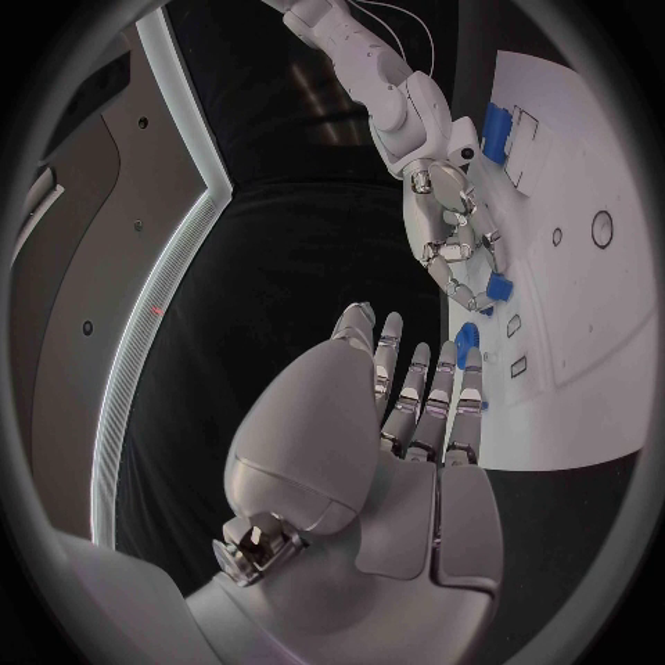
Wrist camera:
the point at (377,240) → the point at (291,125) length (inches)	36
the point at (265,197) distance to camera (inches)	45
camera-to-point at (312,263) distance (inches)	32
